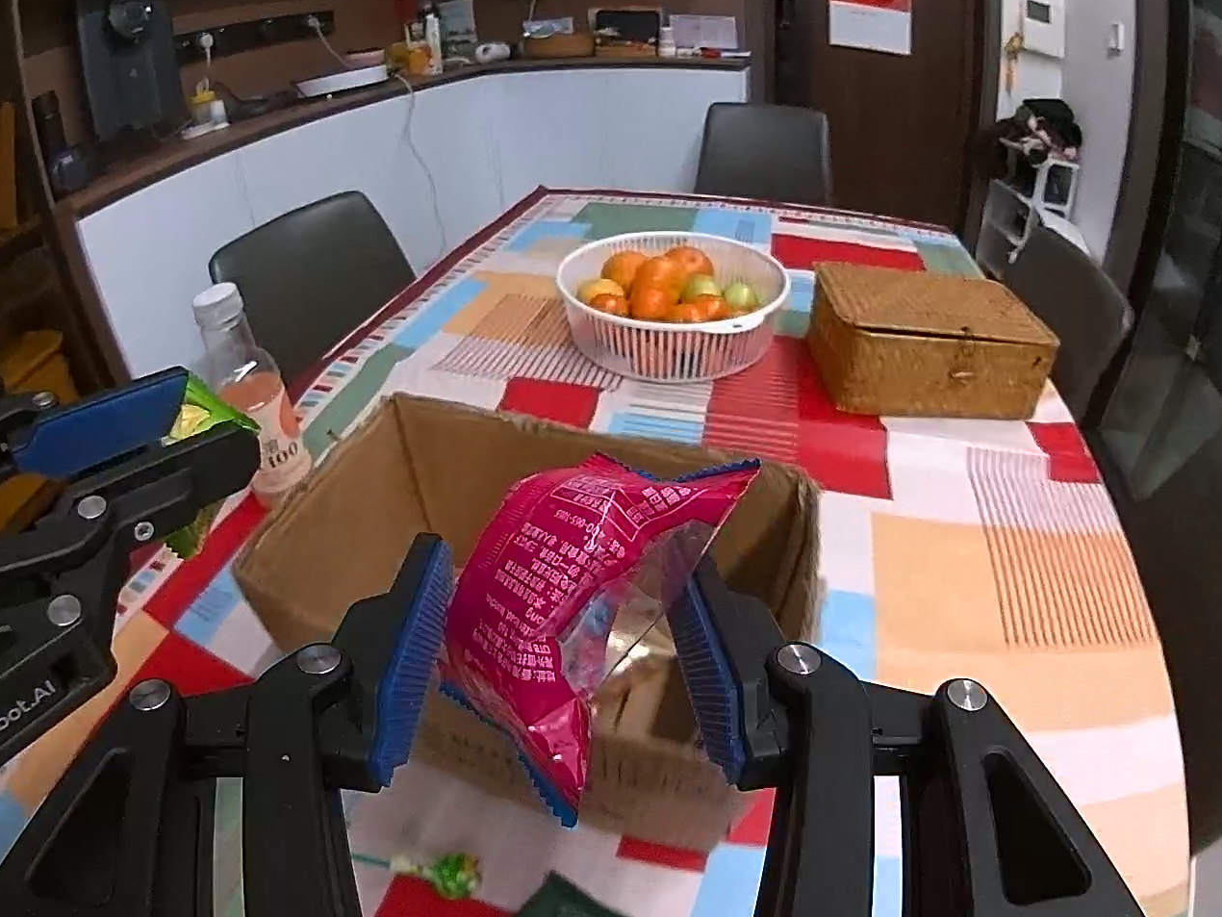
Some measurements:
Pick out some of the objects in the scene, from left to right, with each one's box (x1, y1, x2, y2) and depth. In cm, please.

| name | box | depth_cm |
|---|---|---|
| black chair | [210, 191, 415, 381] | 91.7 |
| cardboard box | [235, 395, 820, 850] | 29.6 |
| white plastic basket | [556, 232, 789, 383] | 57.5 |
| orange fruit | [600, 251, 648, 293] | 69.8 |
| orange fruit | [629, 284, 675, 321] | 57.6 |
| orange fruit | [633, 256, 686, 304] | 64.7 |
| orange fruit | [664, 245, 714, 278] | 69.8 |
| black chair | [696, 103, 833, 206] | 151.8 |
| brown wicker box | [807, 263, 1058, 419] | 47.4 |

